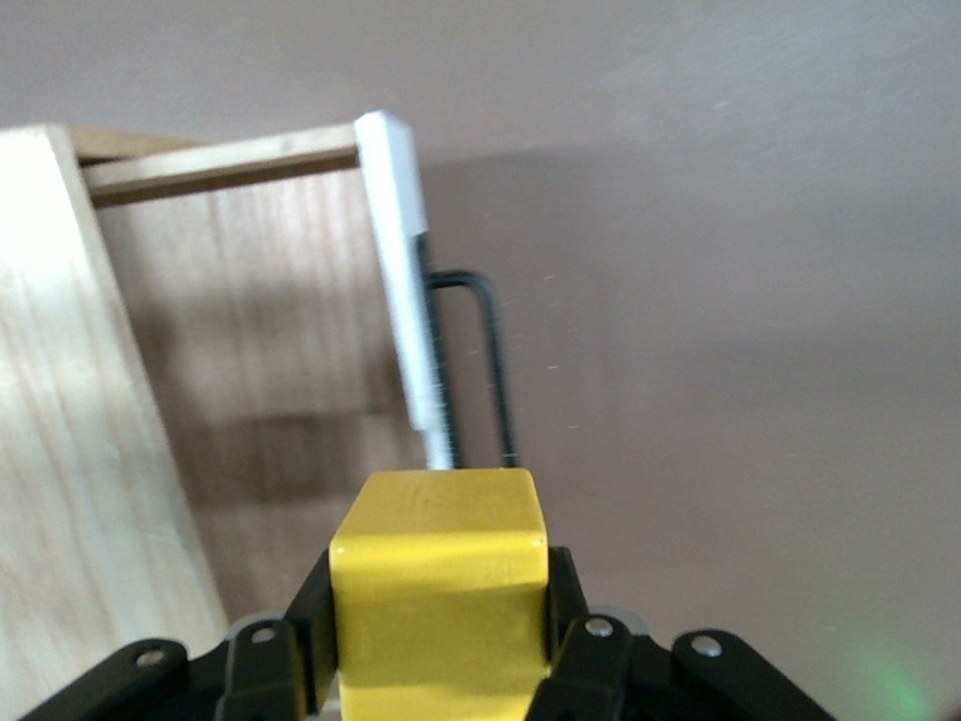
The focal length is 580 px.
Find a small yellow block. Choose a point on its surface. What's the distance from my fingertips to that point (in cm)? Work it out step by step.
Where the fingertips would meet: pixel (446, 574), depth ≈ 16.4 cm
Small yellow block: pixel (439, 552), depth ≈ 12.4 cm
Forward = object depth - fingertip depth = 12.4 - 16.4 = -4.0 cm
Right of the fingertips ≈ 0.1 cm
Down from the fingertips ≈ -1.9 cm
Distance = √(forward² + right² + down²) = √((-4.0)² + 0.1² + (-1.9)²) = 4.4 cm
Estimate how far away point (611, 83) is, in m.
0.397
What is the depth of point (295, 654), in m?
0.108
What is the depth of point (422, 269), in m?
0.272
